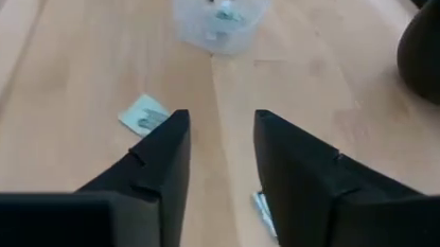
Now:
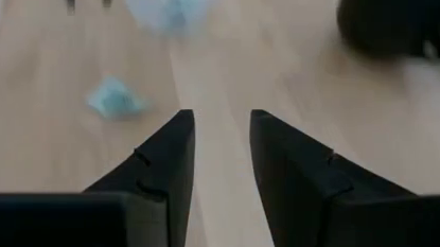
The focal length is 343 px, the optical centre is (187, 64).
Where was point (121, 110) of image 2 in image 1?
hidden
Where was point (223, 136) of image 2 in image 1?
hidden
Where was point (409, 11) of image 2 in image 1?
out of view
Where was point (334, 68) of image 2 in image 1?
[393, 112]
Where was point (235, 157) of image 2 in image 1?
hidden
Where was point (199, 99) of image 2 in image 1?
[244, 131]
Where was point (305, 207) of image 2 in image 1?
on the gripper
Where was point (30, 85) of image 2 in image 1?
[61, 94]
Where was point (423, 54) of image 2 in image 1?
out of view
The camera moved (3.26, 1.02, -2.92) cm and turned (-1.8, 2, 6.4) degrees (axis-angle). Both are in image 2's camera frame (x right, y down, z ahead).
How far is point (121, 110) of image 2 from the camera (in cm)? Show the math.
Match in image 1: hidden, so can't triangulate
Depth by eye: about 31.5 cm
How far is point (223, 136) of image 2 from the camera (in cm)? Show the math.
Match in image 1: hidden, so can't triangulate
Depth by eye: about 30.0 cm
